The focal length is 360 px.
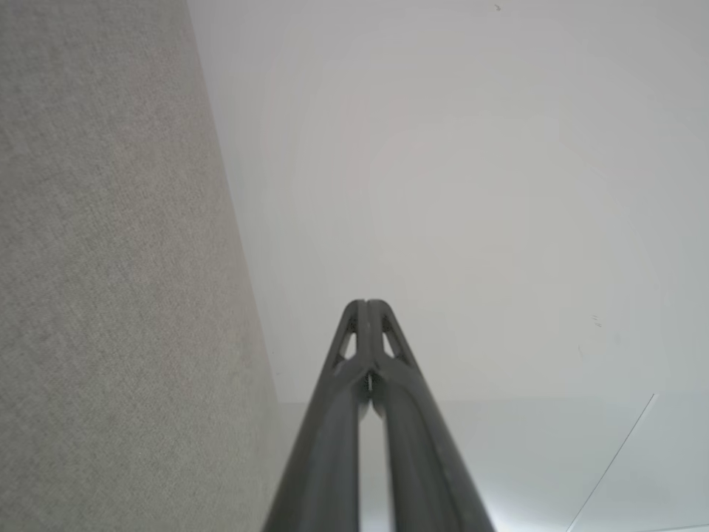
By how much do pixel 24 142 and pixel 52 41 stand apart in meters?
0.056

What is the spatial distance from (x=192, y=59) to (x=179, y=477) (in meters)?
0.347

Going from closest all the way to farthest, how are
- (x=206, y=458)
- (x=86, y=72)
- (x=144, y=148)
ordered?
(x=86, y=72)
(x=144, y=148)
(x=206, y=458)

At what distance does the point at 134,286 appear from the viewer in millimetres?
229

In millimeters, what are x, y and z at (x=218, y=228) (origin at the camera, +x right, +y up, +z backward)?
(-134, 37, -363)

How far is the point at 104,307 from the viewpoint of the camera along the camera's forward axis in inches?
7.99

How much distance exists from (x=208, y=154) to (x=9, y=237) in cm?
21.6

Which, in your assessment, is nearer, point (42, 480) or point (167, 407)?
point (42, 480)

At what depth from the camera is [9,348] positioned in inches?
5.95

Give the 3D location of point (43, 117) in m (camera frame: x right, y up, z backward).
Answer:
(-0.144, 0.069, -0.167)

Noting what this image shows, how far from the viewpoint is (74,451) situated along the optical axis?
0.185 m

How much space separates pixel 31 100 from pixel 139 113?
0.271ft

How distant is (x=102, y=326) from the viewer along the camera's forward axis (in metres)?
0.202

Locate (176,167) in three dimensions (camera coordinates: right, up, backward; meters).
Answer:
(-0.137, 0.077, -0.284)

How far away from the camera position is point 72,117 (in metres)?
0.182

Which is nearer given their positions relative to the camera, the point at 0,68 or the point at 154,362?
the point at 0,68

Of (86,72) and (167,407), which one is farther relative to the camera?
(167,407)

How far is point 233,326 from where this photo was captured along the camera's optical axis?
0.391 meters

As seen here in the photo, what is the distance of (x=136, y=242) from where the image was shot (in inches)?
9.10

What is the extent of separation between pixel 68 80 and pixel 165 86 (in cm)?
10.2

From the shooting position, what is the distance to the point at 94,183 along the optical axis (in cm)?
19.8

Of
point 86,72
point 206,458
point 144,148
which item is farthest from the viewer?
point 206,458

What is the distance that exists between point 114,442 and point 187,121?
242 millimetres
